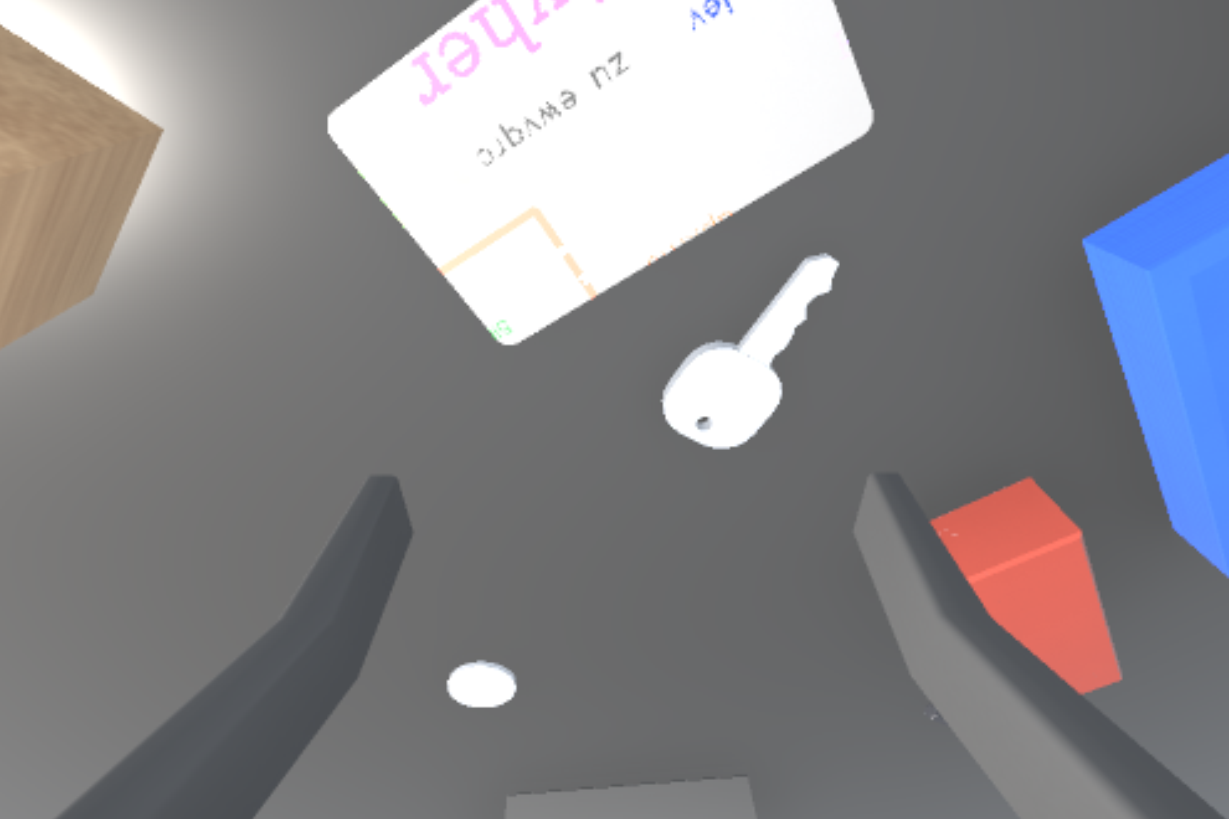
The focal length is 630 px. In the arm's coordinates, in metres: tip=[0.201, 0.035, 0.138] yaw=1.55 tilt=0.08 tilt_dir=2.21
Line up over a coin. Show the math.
Coin: at (482, 683)
Where the gripper would land: (615, 334)
Error right in the picture ~ -0.044 m
Error up in the picture ~ -0.118 m
Picture right, in the arm's axes = (cos(yaw), sin(yaw)) = (cos(1.55), sin(1.55)) = (0.021, 1.000)
Picture up, in the arm's axes = (-sin(yaw), cos(yaw)) = (-1.000, 0.021)
Move = error right * picture right + error up * picture up = -0.044 * (0.021, 1.000) + (-0.118) * (-1.000, 0.021) = (0.117, -0.046) m
Goal = tip + move = (0.201, 0.035) + (0.117, -0.046) = (0.318, -0.011) m
Distance to move = sqrt(0.117**2 + (-0.046)**2) = 0.126 m
Lined up before moving (within 0.02 m)? 0.126 >= 0.02, so no
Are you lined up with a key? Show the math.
Key: at (743, 368)
Where the gripper would land: (615, 334)
Error right in the picture ~ 0.028 m
Error up in the picture ~ -0.008 m
Picture right, in the arm's axes = (cos(yaw), sin(yaw)) = (cos(1.55), sin(1.55)) = (0.021, 1.000)
Picture up, in the arm's axes = (-sin(yaw), cos(yaw)) = (-1.000, 0.021)
Move = error right * picture right + error up * picture up = 0.028 * (0.021, 1.000) + (-0.008) * (-1.000, 0.021) = (0.009, 0.028) m
Goal = tip + move = (0.201, 0.035) + (0.009, 0.028) = (0.210, 0.063) m
Distance to move = sqrt(0.009**2 + 0.028**2) = 0.029 m
Lined up (within 0.02 m)? 0.029 >= 0.02, so no
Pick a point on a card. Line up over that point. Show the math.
Card: at (616, 88)
Where the gripper would land: (615, 334)
Error right in the picture ~ 0.001 m
Error up in the picture ~ 0.048 m
Picture right, in the arm's axes = (cos(yaw), sin(yaw)) = (cos(1.55), sin(1.55)) = (0.021, 1.000)
Picture up, in the arm's axes = (-sin(yaw), cos(yaw)) = (-1.000, 0.021)
Move = error right * picture right + error up * picture up = 0.001 * (0.021, 1.000) + 0.048 * (-1.000, 0.021) = (-0.048, 0.002) m
Goal = tip + move = (0.201, 0.035) + (-0.048, 0.002) = (0.153, 0.037) m
Distance to move = sqrt((-0.048)**2 + 0.002**2) = 0.048 m
Lined up before moving (within 0.02 m)? 0.048 >= 0.02, so no
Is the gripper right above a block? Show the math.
Block: at (21, 187)
Where the gripper would land: (615, 334)
Error right in the picture ~ -0.081 m
Error up in the picture ~ 0.040 m
Picture right, in the arm's axes = (cos(yaw), sin(yaw)) = (cos(1.55), sin(1.55)) = (0.021, 1.000)
Picture up, in the arm's axes = (-sin(yaw), cos(yaw)) = (-1.000, 0.021)
Move = error right * picture right + error up * picture up = -0.081 * (0.021, 1.000) + 0.040 * (-1.000, 0.021) = (-0.042, -0.080) m
Goal = tip + move = (0.201, 0.035) + (-0.042, -0.080) = (0.159, -0.045) m
Distance to move = sqrt((-0.042)**2 + (-0.080)**2) = 0.090 m
Lined up (within 0.02 m)? 0.090 >= 0.02, so no
